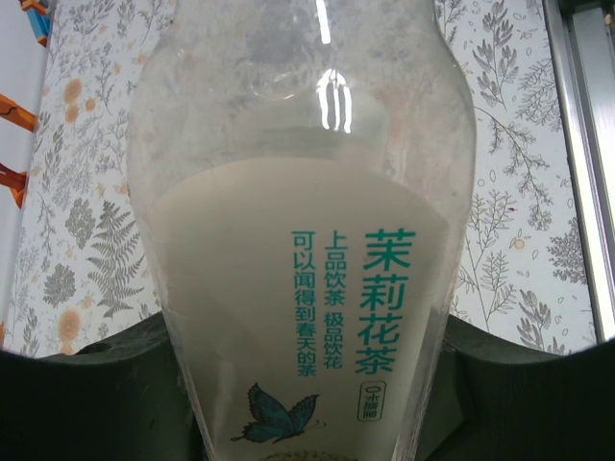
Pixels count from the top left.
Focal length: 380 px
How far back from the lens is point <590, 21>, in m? Approximately 0.330 m
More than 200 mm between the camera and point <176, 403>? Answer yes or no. No
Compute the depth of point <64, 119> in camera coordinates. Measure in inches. Approximately 22.7 in
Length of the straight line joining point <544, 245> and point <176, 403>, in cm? Approximately 32.5 cm
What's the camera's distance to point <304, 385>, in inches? Approximately 2.7 in
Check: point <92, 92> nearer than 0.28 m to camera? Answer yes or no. No
